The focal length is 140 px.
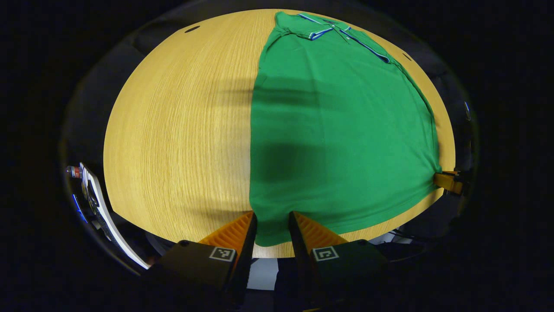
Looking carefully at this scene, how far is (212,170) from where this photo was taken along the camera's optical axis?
13.0 centimetres

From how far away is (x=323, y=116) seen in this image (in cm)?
13.1

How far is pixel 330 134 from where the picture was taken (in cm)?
13.0

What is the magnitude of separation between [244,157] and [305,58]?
6.43 inches

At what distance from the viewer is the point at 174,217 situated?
125 millimetres

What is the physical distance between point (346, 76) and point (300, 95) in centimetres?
8.3

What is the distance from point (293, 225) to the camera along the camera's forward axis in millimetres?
111

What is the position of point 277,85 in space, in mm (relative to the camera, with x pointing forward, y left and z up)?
(130, -1, 91)

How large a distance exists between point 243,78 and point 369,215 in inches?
9.51

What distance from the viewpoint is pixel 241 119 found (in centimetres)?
13.2

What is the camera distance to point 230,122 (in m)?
0.13

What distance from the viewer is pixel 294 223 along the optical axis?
109 mm

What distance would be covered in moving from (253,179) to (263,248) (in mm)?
96

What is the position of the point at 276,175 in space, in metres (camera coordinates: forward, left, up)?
(0.128, 0.000, -0.016)
